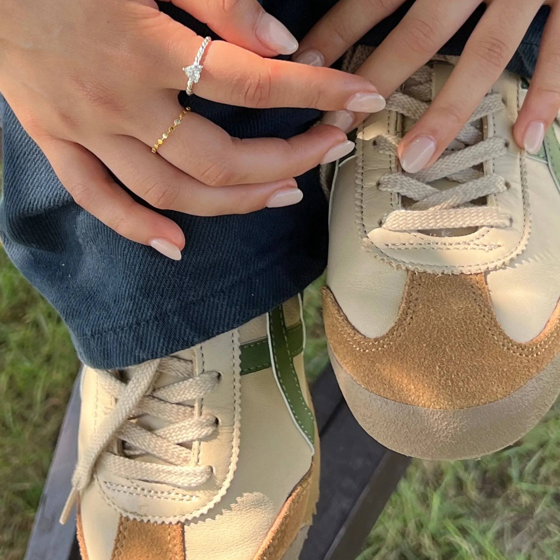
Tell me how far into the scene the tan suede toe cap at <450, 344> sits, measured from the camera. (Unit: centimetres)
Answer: 41
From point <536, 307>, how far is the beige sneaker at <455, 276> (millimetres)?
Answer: 34
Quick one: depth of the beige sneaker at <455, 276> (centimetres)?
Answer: 42
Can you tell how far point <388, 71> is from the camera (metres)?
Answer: 0.42
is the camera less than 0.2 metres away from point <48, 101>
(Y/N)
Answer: N
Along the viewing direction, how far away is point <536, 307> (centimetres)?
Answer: 42
